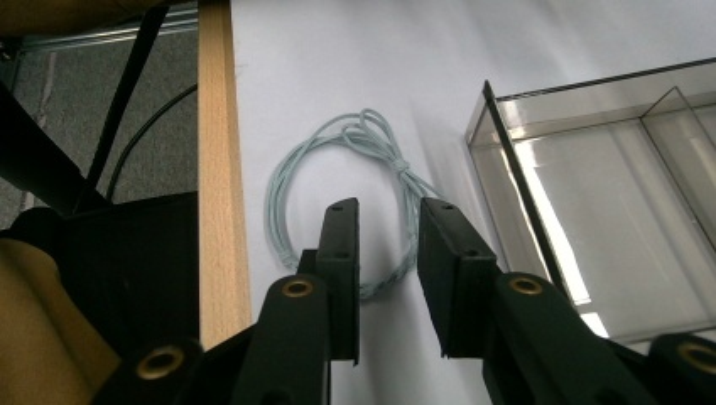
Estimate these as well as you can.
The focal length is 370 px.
### distance from the coil at [363, 129] to the table at [216, 169]?
around 67 mm

### distance from point [66, 363] to point [75, 81]?
around 1091 mm

### distance from point [227, 211] to point [181, 294]?
around 98 mm

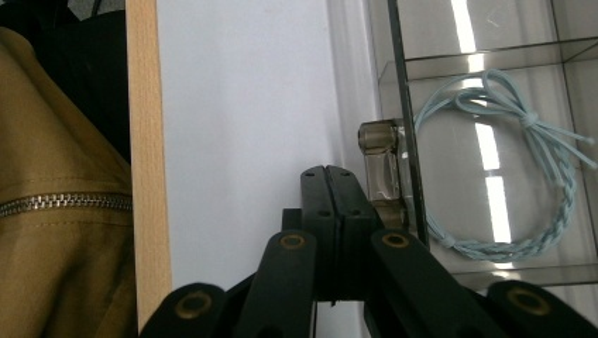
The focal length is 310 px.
### distance from point [282, 173] to point [336, 323]?
around 56 mm

### distance from point [52, 189] to point [251, 152]?
around 109 mm

### distance from point [168, 93] to point [208, 273]?
around 71 mm

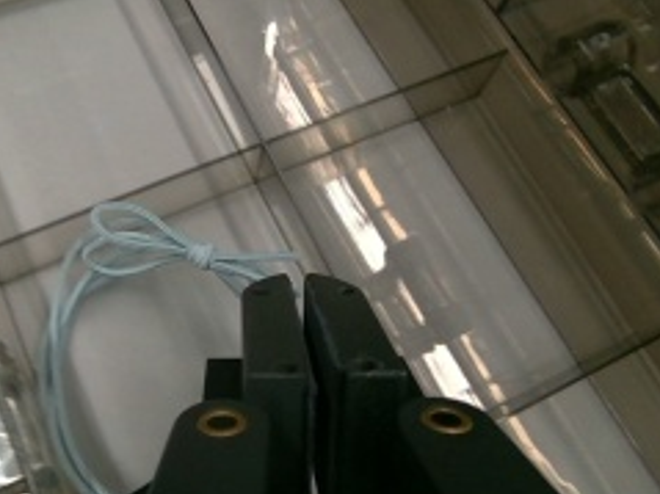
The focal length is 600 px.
### distance from point [20, 53] to point [401, 235]?
around 108 mm

### distance from point [448, 384] to point [487, 293]?
around 25 mm

### distance from point [269, 318] to point [352, 332]?
around 12 mm

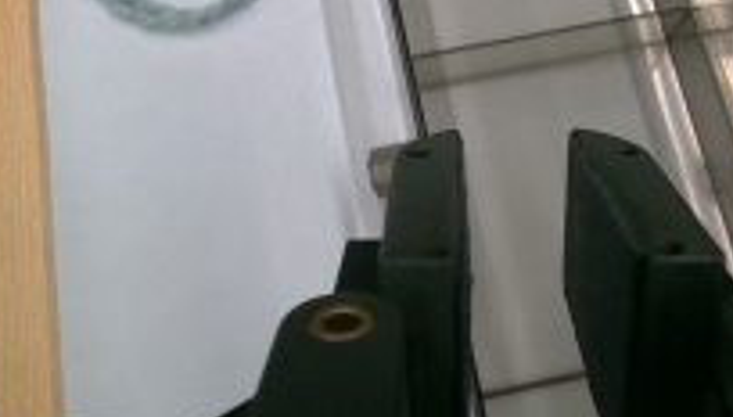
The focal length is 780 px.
### distance from point [235, 332] to point [504, 66]?
around 87 mm

### distance from point [285, 177] to point [185, 257]?
around 28 mm

### distance from point [123, 167] to point [644, 91]?
around 124 mm

